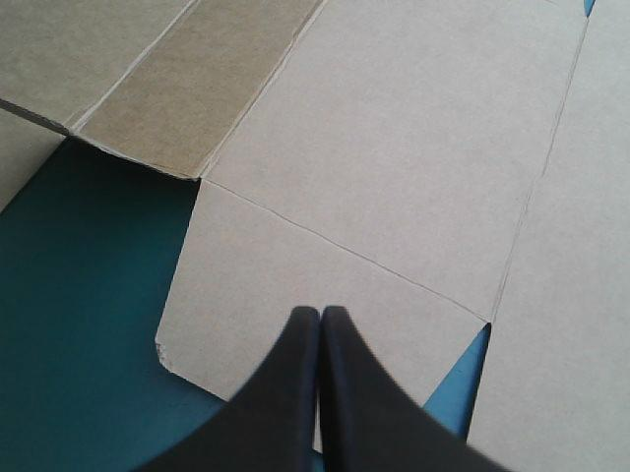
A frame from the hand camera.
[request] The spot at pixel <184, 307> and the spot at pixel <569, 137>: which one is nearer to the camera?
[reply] spot at pixel <184, 307>
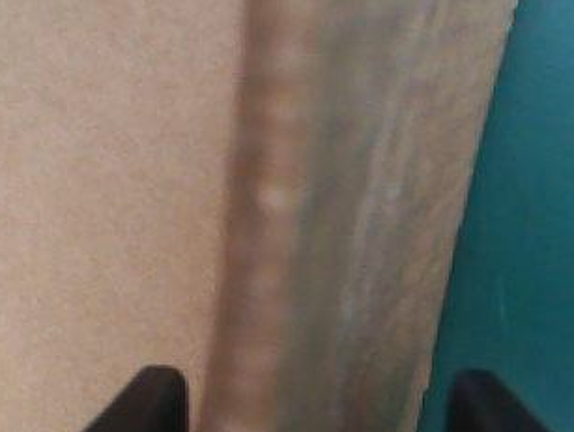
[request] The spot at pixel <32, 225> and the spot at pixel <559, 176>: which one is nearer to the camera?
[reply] spot at pixel <559, 176>
